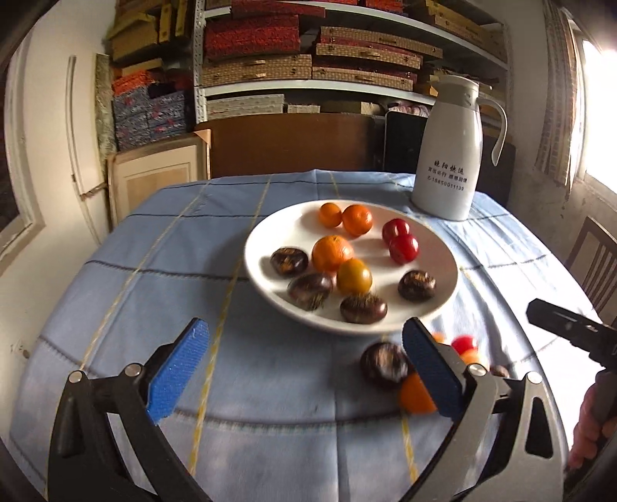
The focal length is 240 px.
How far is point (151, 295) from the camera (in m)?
0.24
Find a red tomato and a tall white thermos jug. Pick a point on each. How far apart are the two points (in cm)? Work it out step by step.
Red tomato: pixel (403, 246), depth ≈ 28.1 cm
Tall white thermos jug: pixel (450, 150), depth ≈ 35.4 cm
Difference across the image ≈ 23.8 cm
Depth difference = 35.4 - 28.1 = 7.3 cm
Distance = sqrt(difference across the image^2 + depth difference^2) = sqrt(23.8^2 + 7.3^2) = 24.9 cm
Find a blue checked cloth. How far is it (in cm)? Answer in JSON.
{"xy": [294, 426], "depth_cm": 14.2}
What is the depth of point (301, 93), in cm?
103.6
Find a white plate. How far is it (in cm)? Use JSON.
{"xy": [294, 225], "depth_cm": 34.6}
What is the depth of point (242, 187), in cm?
52.2
